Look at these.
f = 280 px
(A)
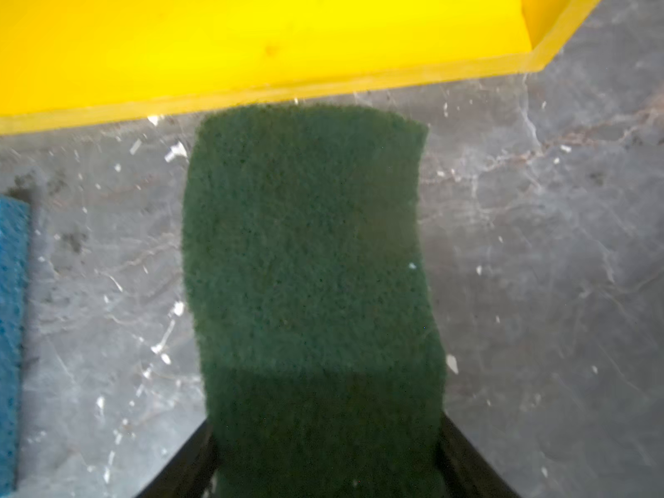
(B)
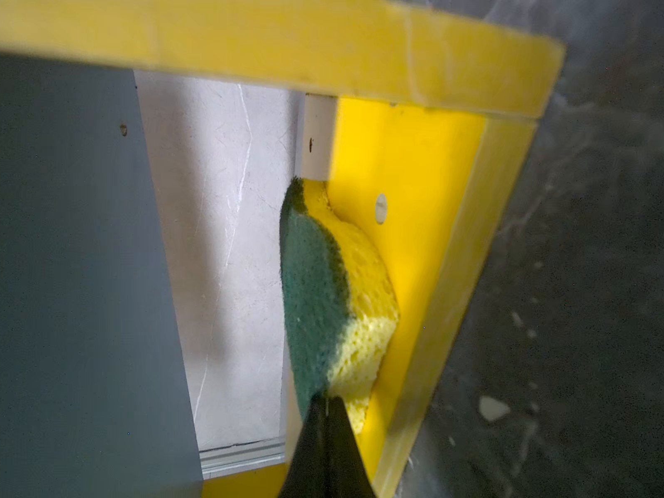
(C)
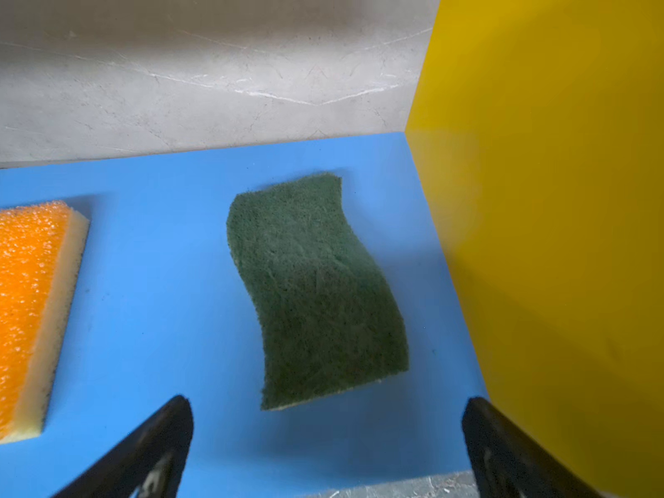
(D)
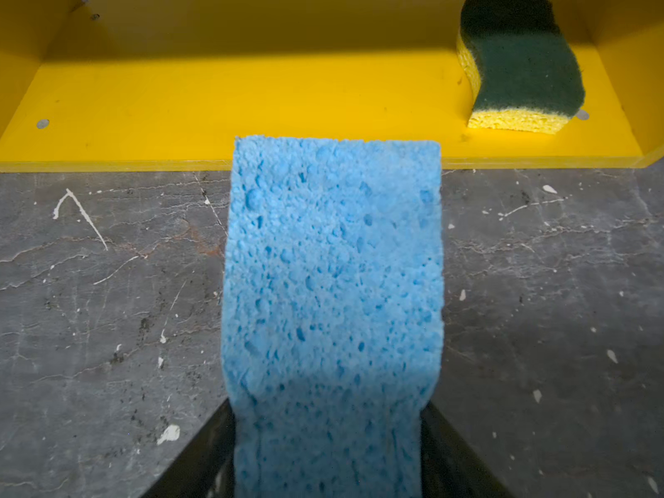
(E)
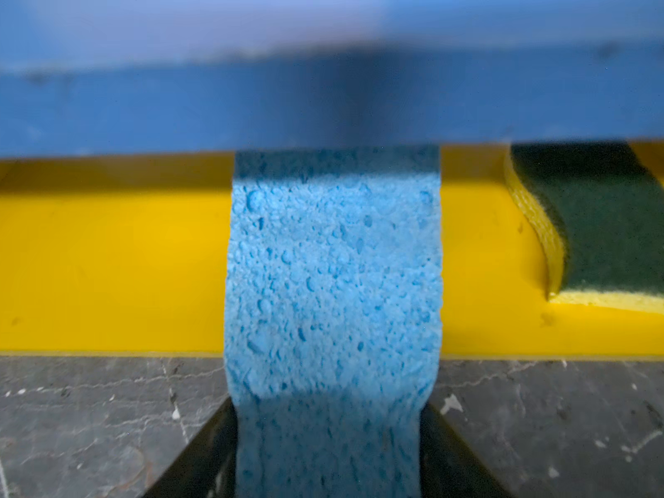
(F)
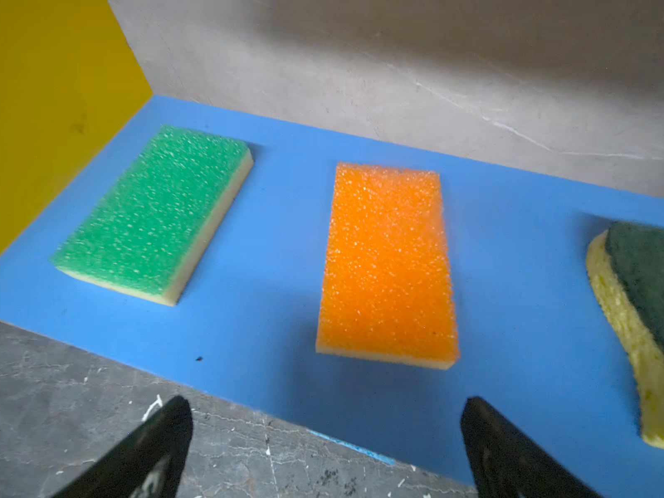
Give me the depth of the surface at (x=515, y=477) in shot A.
10.5 cm

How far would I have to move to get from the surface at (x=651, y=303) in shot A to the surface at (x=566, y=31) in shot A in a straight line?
10.9 cm

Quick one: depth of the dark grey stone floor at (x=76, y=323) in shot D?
18.2 cm

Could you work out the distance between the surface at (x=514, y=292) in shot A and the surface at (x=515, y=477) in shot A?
6.4 cm

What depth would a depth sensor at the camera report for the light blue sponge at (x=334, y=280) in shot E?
7.8 cm

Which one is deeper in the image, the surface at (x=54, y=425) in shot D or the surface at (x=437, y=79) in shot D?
the surface at (x=437, y=79) in shot D

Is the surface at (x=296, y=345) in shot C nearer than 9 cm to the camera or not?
nope

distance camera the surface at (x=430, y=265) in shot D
7.7 cm

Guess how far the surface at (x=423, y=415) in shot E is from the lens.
8.1 cm

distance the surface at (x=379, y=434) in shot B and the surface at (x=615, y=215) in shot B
9.2 cm

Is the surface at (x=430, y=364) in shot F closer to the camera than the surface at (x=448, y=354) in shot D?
yep

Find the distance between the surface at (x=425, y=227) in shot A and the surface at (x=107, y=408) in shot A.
15.6 cm

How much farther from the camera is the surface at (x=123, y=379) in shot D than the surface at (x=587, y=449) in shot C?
8.1 cm

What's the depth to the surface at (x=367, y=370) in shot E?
7.5 cm

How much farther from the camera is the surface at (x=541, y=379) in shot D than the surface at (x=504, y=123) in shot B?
10.6 cm

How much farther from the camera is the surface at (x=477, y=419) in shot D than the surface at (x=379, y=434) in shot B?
5.4 cm

